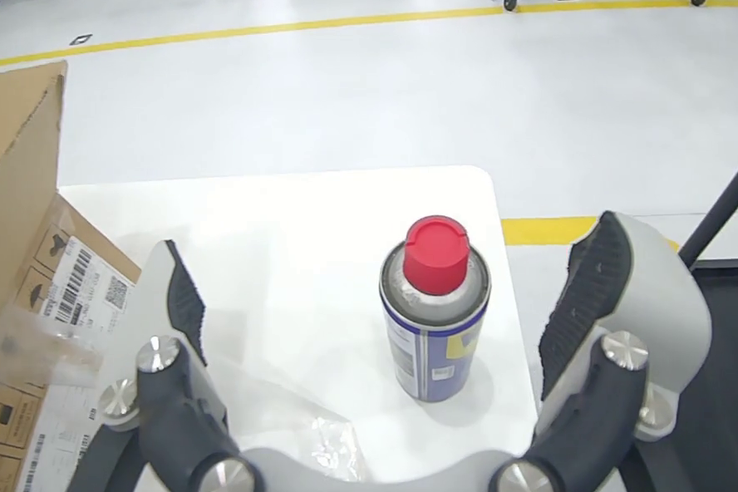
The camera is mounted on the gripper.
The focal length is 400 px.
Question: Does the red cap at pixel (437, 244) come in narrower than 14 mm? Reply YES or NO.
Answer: NO

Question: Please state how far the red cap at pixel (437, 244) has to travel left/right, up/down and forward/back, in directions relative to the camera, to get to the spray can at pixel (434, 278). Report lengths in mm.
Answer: 1 mm to the left, then 17 mm down, then 1 mm forward

